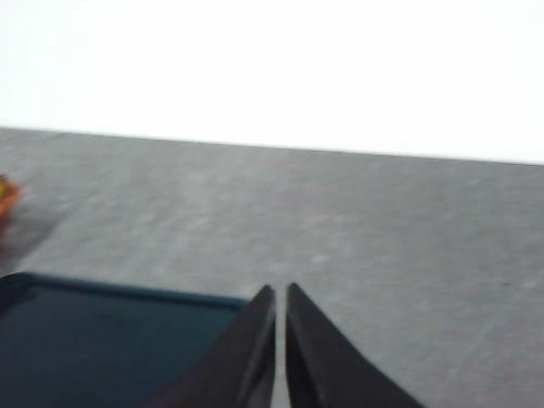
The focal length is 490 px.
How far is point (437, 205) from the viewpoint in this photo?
0.608m

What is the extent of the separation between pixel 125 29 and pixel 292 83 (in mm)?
259

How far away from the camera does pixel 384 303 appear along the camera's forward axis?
1.517 feet

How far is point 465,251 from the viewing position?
528 mm

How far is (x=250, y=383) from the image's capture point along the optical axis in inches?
3.25

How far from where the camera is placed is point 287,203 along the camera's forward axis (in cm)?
61.6

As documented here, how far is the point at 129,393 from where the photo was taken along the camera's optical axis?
0.380 m

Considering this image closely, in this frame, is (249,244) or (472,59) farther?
(472,59)

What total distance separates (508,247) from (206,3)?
0.497 meters

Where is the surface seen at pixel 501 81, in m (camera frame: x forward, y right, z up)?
(0.649, 0.307, 0.164)

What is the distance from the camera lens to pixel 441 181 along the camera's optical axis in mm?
661

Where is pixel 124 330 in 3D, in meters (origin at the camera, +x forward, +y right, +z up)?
(0.435, -0.129, -0.110)

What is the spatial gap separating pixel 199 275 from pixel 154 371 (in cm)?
12.2

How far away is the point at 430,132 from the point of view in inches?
27.67

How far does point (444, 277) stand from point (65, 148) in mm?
588

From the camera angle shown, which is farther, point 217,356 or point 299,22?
point 299,22

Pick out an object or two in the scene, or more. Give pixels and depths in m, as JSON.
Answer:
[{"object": "dark tray", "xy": [74, 348], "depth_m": 0.419}]

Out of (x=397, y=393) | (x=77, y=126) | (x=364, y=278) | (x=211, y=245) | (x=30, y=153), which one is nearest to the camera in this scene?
(x=397, y=393)
